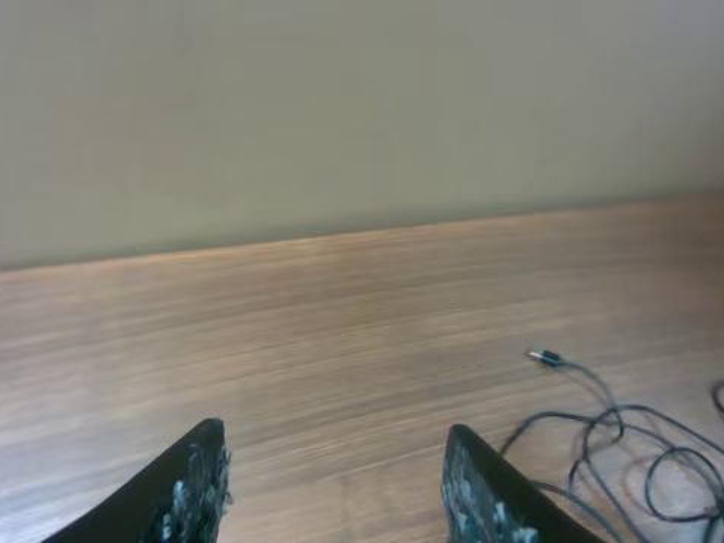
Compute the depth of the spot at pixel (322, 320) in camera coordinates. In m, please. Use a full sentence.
In camera coordinates, the spot at pixel (322, 320) has a depth of 0.516 m.

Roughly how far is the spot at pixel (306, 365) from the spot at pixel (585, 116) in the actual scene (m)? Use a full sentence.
As the crow flies, the spot at pixel (306, 365) to the spot at pixel (585, 116) is 0.434 m.

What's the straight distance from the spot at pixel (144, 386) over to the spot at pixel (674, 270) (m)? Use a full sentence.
Measured in 3D, the distance from the spot at pixel (144, 386) to the spot at pixel (674, 270) is 0.638 m.

